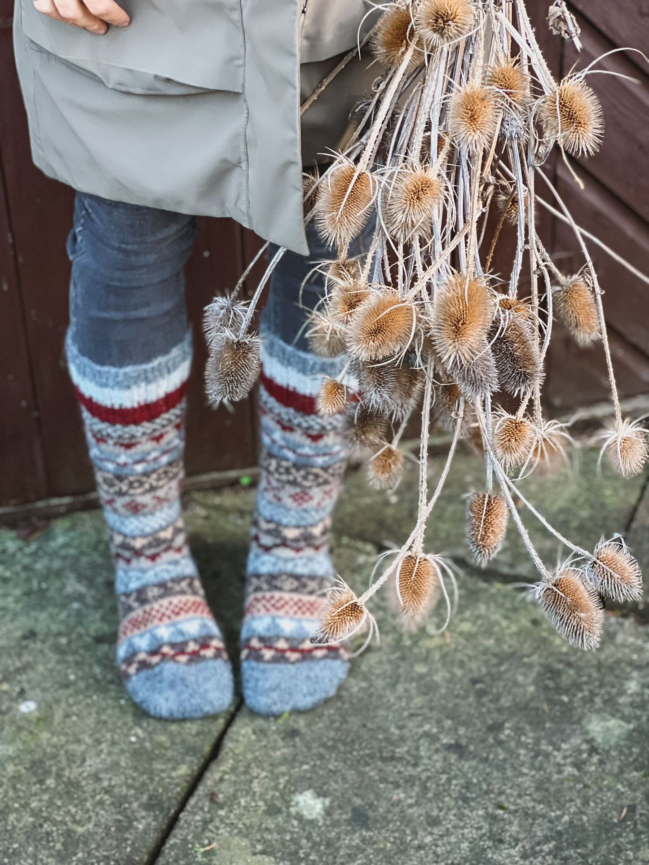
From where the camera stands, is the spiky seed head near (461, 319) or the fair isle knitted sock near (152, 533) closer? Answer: the spiky seed head
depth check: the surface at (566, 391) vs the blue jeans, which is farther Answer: the surface at (566, 391)
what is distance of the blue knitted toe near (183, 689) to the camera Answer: roughly 1.37 meters
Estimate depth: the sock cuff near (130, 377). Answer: roughly 1.35 meters
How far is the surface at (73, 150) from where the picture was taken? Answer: roughly 1.22 meters
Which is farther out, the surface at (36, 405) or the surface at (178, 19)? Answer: the surface at (36, 405)
